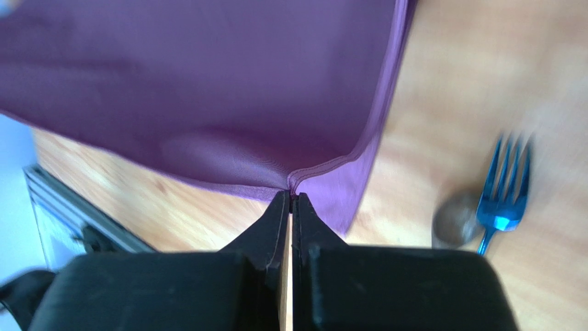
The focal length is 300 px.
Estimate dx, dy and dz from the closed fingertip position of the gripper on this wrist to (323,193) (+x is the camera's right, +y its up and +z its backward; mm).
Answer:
(29, -8, -109)

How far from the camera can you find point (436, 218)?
8.14 inches

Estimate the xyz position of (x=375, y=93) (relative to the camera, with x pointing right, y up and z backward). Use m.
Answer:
(0.062, 0.051, -0.213)

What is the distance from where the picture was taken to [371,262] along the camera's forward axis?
33 mm

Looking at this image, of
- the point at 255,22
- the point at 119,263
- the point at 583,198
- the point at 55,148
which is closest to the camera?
the point at 119,263

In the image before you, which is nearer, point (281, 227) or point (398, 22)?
point (281, 227)

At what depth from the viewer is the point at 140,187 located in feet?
1.348

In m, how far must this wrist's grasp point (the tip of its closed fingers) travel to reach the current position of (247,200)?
0.169

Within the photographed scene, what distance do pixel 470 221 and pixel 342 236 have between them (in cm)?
10.5

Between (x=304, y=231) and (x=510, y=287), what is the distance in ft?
0.658

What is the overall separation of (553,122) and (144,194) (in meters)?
0.436

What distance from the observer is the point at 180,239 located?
400mm

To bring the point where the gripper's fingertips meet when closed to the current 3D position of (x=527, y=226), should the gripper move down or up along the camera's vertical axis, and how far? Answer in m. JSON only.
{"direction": "down", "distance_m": 0.023}

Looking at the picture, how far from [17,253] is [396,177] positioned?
85.0cm

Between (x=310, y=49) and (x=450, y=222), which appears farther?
(x=310, y=49)

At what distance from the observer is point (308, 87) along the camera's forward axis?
231mm

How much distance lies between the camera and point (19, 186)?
627 mm

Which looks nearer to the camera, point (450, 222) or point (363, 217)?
point (450, 222)

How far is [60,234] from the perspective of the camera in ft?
2.013

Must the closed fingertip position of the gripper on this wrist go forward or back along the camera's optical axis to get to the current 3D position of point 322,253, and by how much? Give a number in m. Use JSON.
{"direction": "back", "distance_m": 0.115}

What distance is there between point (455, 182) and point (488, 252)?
5.6 cm

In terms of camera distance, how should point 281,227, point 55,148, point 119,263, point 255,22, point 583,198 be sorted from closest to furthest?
1. point 119,263
2. point 281,227
3. point 583,198
4. point 255,22
5. point 55,148

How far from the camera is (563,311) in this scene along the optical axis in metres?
0.195

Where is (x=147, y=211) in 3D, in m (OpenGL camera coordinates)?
(-0.204, -0.067, -0.421)

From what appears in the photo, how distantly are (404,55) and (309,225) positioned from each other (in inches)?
5.99

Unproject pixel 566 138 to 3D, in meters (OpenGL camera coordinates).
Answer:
(0.158, 0.015, -0.168)

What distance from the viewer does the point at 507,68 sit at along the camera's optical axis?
0.171m
